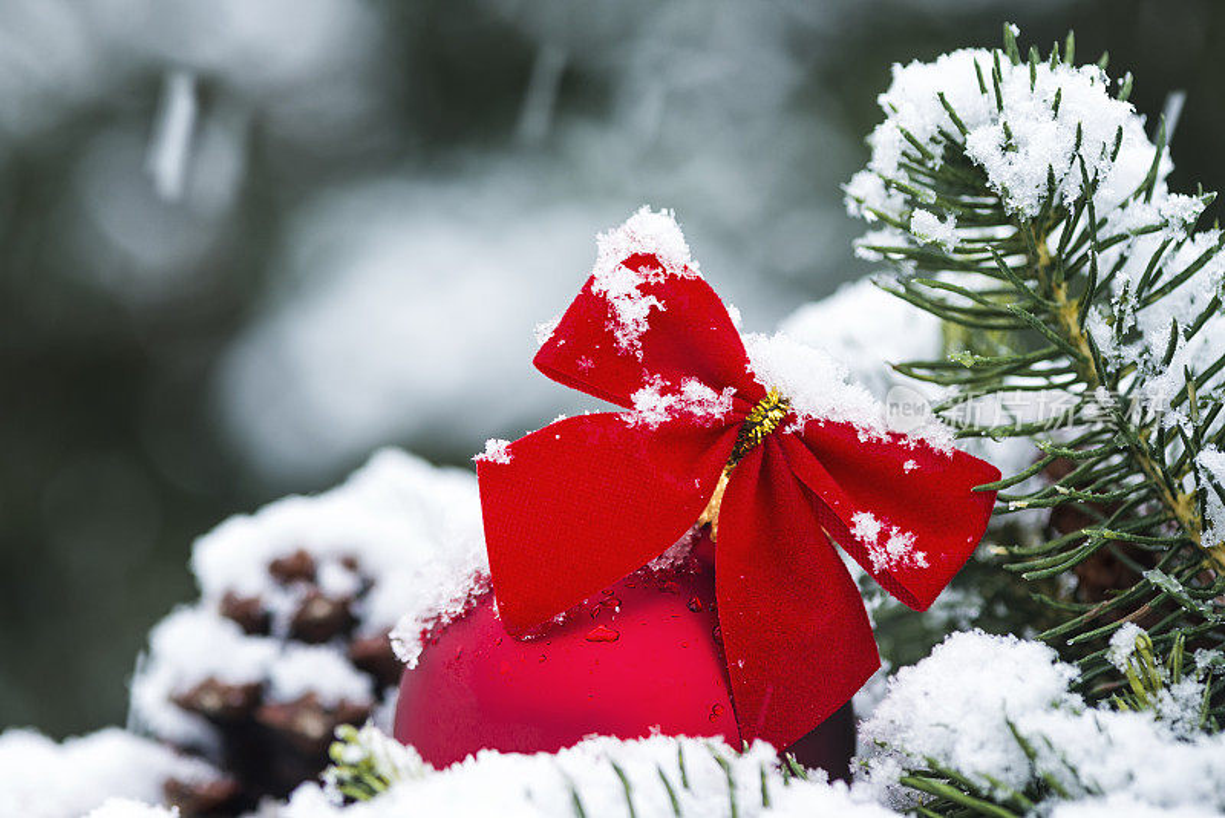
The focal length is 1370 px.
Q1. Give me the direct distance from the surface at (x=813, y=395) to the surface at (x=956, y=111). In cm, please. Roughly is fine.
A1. Around 4 cm

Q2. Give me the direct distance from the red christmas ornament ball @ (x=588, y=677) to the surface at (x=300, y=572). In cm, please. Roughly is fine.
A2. Around 10 cm

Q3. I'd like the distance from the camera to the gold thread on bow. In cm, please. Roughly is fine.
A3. Around 19 cm

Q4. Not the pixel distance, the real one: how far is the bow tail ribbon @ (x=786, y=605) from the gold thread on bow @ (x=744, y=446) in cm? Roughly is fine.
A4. Around 2 cm

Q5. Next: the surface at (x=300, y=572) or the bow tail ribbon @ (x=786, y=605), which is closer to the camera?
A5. The bow tail ribbon @ (x=786, y=605)

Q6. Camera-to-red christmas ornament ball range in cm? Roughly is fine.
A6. Around 18 cm

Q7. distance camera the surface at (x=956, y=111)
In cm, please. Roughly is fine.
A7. Around 19 cm

